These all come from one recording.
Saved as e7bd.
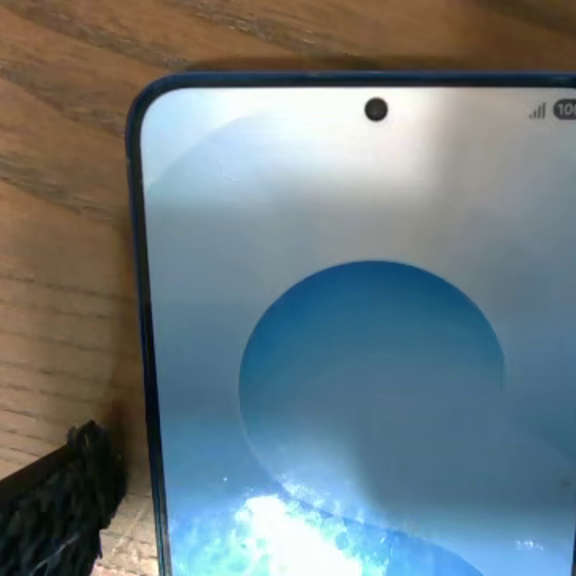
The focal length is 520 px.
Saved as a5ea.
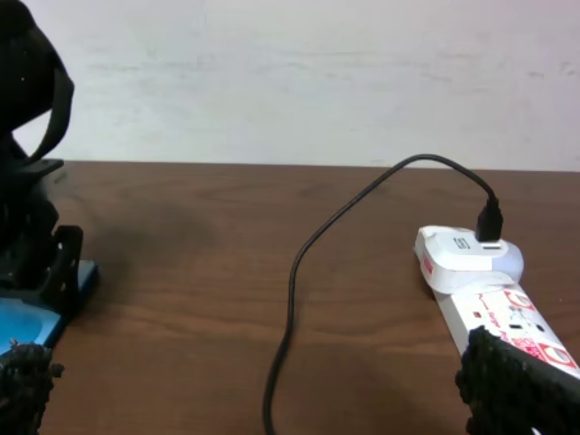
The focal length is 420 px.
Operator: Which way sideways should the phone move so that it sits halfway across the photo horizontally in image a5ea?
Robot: right
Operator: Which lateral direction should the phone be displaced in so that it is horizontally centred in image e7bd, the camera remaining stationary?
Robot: left
